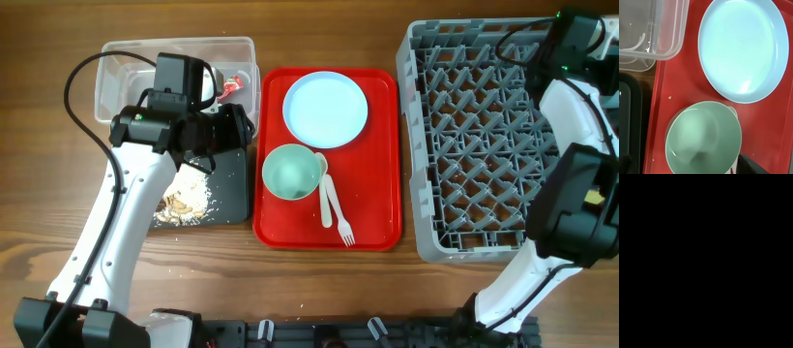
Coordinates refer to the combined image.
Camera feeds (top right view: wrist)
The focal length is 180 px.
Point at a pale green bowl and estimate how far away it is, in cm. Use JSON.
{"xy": [702, 140], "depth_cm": 29.7}
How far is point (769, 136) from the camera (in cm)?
35.5
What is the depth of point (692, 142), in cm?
29.1
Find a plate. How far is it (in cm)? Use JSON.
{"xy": [744, 50], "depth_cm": 31.1}
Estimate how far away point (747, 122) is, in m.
0.33
